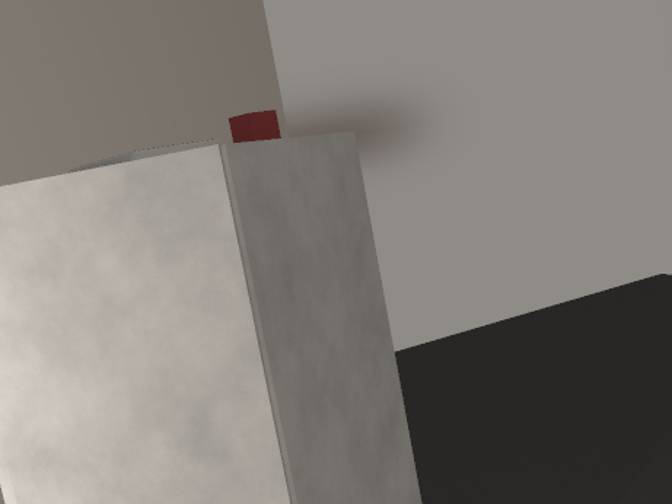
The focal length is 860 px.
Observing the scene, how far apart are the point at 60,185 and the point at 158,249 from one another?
0.082m

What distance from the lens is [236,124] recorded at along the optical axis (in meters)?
0.760

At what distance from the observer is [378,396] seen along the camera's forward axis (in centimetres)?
74.9

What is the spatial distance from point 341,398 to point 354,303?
0.090 metres

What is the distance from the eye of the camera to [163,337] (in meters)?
0.584

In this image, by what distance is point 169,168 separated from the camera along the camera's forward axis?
1.844 feet

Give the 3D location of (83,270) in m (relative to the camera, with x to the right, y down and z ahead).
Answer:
(-0.170, 0.012, 0.597)

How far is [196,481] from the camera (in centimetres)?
59.5

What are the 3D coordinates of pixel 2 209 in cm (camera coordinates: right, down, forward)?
(-23.0, -3.0, 61.1)

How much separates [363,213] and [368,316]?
0.312ft

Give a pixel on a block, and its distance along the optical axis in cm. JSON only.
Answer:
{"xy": [255, 127], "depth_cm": 74.9}

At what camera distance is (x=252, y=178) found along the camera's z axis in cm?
57.9

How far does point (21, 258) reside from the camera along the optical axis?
0.613 m

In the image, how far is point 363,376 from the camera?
2.371 ft
